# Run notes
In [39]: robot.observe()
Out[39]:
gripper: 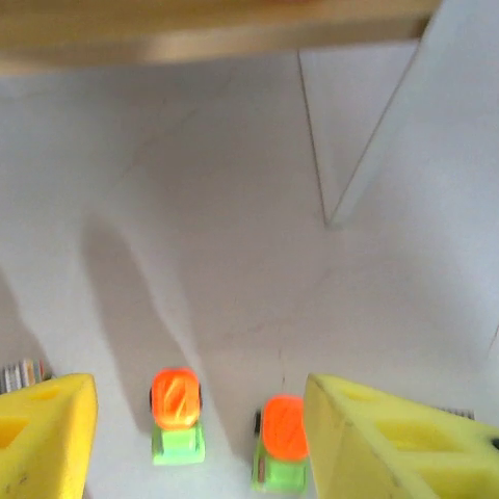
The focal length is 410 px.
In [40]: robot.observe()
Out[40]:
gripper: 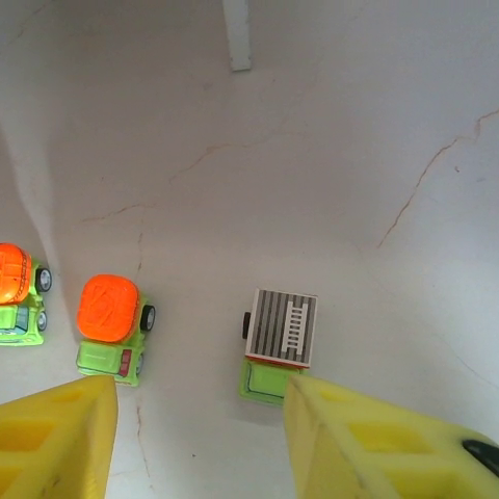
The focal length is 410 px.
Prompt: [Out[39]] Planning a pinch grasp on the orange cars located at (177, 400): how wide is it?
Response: Around 1.0 inches, I'd say.

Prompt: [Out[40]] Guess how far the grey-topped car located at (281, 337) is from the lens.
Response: I'd estimate 6.4 inches.

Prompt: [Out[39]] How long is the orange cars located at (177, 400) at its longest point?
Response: About 2.1 inches.

